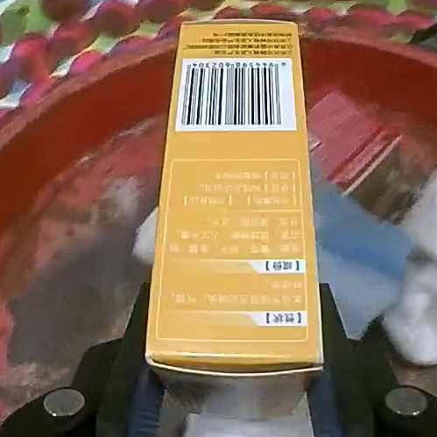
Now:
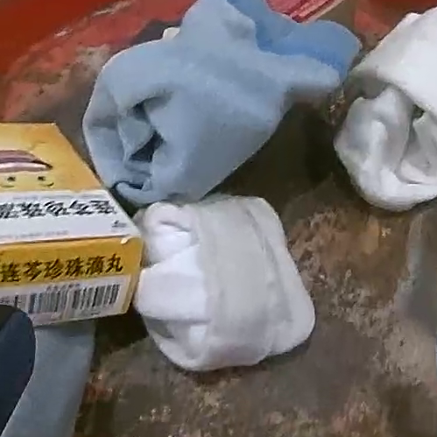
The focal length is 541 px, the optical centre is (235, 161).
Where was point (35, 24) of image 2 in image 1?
[57, 154]
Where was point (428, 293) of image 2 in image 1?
out of view
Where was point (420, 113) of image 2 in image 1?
out of view
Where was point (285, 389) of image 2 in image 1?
out of view
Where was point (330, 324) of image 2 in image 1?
out of view
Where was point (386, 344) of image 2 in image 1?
out of view
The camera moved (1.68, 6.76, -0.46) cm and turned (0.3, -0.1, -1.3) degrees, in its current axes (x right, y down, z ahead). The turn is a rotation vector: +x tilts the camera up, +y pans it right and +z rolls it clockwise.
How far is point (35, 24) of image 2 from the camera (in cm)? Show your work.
Same point in image 1: (57, 154)
Lens distortion: too large to triangulate
Depth ≈ 26.2 cm
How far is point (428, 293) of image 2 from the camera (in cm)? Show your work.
Same point in image 1: out of view, so can't triangulate
Depth ≈ 19.0 cm
